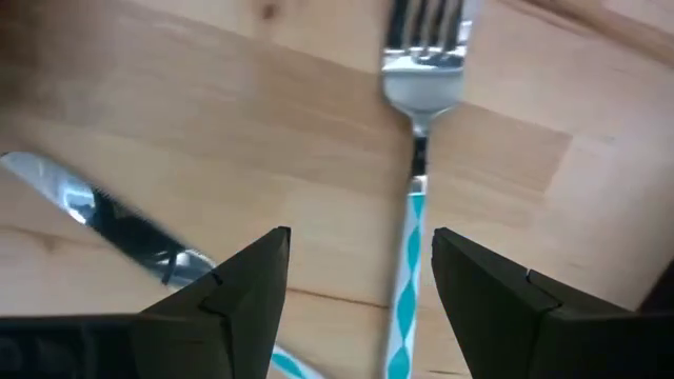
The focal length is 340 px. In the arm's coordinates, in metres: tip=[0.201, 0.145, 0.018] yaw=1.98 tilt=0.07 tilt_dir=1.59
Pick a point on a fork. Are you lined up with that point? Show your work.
Fork: at (432, 22)
Spot straight below the gripper: (355, 203)
Gap right in the picture ≈ 0.025 m
Gap up in the picture ≈ 0.067 m
Picture right, in the arm's axes = (cos(yaw), sin(yaw)) = (cos(1.98), sin(1.98)) = (-0.398, 0.917)
Picture up, in the arm's axes = (-sin(yaw), cos(yaw)) = (-0.917, -0.398)
Move = gap right × picture right + gap up × picture up = 0.025 × (-0.398, 0.917) + 0.067 × (-0.917, -0.398) = (-0.071, -0.004) m
New position = tip + move = (0.201, 0.145) + (-0.071, -0.004) = (0.130, 0.141) m
Distance to move = √((-0.071)² + (-0.004)²) = 0.071 m
Lined up (within 0.02 m)? 0.071 ≥ 0.02, so no
